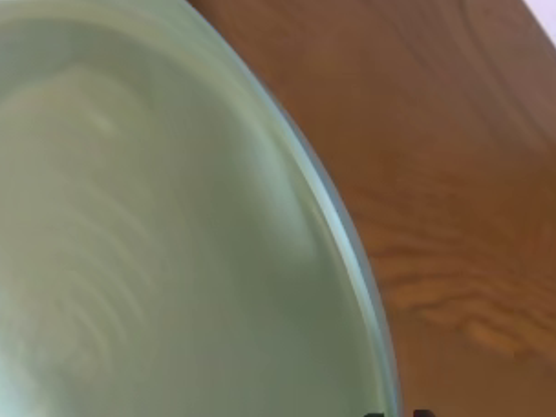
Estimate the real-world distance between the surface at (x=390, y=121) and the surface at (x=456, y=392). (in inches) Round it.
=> 9
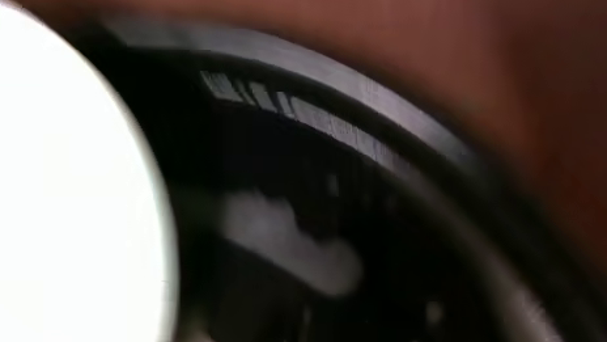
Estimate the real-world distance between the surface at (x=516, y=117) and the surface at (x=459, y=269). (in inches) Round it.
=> 2
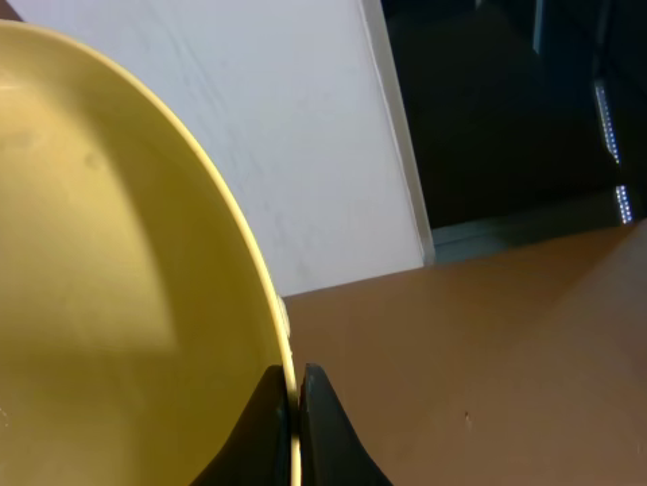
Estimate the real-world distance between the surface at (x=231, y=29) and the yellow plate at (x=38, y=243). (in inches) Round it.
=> 18
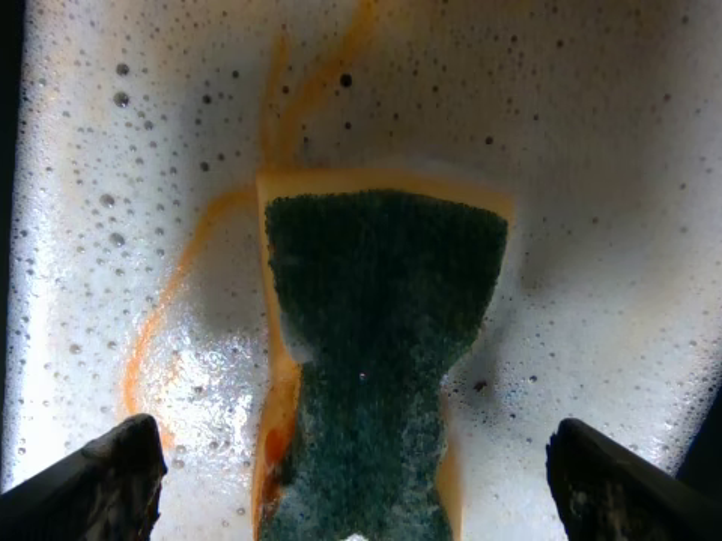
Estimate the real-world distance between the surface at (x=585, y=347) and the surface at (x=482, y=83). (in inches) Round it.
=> 3
